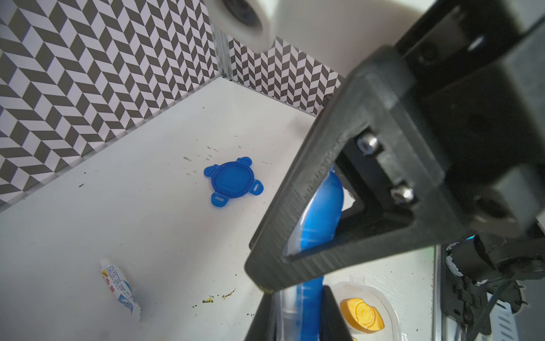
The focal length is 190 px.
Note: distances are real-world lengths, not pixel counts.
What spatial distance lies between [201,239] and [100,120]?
345mm

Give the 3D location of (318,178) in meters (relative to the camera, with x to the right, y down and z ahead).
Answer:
(0.010, -0.001, 0.065)

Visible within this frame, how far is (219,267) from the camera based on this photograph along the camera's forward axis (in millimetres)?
305

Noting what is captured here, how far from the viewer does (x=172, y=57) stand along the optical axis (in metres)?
0.490

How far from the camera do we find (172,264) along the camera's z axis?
29.9cm

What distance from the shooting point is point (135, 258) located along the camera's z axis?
0.979 ft

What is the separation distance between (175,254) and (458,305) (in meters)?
0.463

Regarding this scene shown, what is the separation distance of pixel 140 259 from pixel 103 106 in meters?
0.325

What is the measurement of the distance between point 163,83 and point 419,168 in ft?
2.023

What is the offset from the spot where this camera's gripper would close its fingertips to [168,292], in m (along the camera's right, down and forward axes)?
(-0.179, 0.100, 0.184)

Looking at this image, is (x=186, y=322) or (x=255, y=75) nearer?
(x=186, y=322)

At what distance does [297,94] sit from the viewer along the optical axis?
24.04 inches

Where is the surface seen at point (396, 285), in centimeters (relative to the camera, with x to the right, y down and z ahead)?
(18.1, 16.2, 32.3)

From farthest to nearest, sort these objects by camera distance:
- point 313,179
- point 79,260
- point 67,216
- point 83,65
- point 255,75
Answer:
point 255,75 > point 83,65 > point 67,216 > point 79,260 > point 313,179

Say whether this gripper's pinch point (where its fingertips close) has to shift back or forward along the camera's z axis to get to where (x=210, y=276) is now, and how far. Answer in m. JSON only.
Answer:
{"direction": "forward", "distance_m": 0.202}

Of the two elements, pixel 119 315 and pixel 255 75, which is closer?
pixel 119 315

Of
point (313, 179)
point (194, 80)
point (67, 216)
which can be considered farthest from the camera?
point (194, 80)

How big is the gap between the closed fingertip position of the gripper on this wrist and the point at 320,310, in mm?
18

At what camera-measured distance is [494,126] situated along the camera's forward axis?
0.156 ft

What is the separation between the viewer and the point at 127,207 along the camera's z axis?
343 mm

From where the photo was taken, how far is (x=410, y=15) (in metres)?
0.062

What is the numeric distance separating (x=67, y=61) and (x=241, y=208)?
39.0cm

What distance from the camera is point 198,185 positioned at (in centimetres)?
38.5

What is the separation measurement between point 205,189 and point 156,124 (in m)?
0.227

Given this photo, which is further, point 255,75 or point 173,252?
point 255,75

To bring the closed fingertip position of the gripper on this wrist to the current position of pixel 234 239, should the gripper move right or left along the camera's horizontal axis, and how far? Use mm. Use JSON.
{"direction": "left", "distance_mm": 95}

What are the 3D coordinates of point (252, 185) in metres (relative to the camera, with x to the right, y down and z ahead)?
(-0.076, 0.005, 0.394)
